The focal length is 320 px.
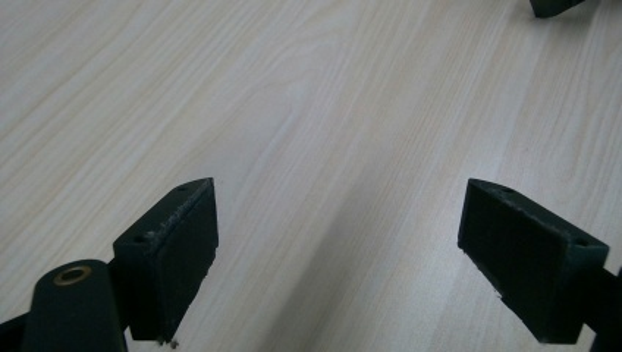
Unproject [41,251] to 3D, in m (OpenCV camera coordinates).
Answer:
(-0.143, 0.040, 0.168)

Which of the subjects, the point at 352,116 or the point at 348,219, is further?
the point at 352,116

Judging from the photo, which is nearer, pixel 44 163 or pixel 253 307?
pixel 253 307

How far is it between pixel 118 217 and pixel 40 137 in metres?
0.076

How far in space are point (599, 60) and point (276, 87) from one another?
0.217 meters

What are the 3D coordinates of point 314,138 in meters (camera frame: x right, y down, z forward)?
(0.002, -0.023, 0.191)

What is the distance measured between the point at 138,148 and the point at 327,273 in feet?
0.431

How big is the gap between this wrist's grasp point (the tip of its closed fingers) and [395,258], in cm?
7.4

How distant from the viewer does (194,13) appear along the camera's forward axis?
22.5 cm

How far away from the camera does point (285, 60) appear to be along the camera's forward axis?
0.211m

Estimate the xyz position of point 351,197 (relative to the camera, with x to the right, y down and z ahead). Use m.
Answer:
(0.023, 0.012, 0.179)

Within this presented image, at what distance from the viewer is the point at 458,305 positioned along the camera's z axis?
16.0 cm

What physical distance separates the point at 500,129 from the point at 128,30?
256mm

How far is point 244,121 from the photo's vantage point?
0.639ft

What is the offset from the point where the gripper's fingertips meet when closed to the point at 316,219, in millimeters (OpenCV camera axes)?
(-7, 16, 61)

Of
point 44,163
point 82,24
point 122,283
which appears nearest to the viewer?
point 122,283

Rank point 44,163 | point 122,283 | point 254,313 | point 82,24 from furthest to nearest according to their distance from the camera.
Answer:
point 82,24
point 44,163
point 254,313
point 122,283

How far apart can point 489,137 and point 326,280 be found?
13.0 cm

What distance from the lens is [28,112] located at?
197mm

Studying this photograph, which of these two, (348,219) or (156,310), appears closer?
(156,310)

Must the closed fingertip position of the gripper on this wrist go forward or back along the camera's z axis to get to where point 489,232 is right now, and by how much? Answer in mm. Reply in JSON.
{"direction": "back", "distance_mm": 31}

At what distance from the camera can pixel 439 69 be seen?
21.0 cm

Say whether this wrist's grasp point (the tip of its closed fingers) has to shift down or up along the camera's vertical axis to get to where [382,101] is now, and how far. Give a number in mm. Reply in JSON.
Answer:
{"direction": "up", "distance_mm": 54}

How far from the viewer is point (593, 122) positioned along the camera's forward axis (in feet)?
0.645

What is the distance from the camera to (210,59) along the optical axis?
8.31 inches

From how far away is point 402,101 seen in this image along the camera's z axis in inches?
7.91

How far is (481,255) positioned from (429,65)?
16.1 cm
